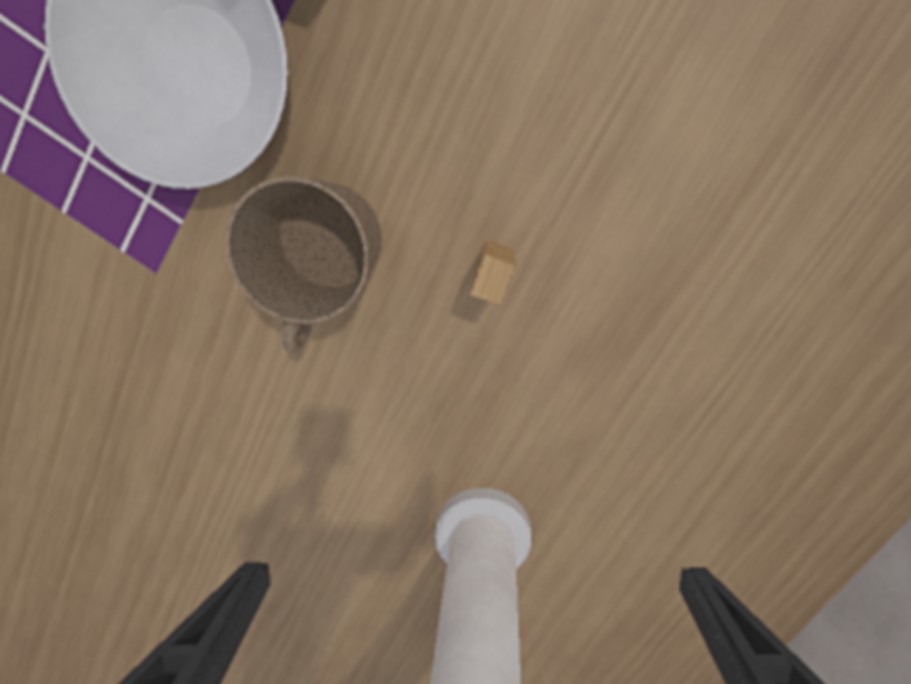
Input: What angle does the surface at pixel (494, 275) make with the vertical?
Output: 90°.
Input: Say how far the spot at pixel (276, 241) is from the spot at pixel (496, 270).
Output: 19 centimeters.
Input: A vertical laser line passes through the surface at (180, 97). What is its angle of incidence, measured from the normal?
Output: 0°.
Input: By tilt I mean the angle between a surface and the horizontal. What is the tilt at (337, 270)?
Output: 0°.
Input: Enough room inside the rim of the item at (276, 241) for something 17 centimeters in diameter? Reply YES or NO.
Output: NO.
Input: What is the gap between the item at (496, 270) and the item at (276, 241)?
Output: 7 centimeters.
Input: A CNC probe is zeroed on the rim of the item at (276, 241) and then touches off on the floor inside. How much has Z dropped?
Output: 8 centimeters.
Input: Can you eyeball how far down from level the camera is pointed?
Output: 72°.
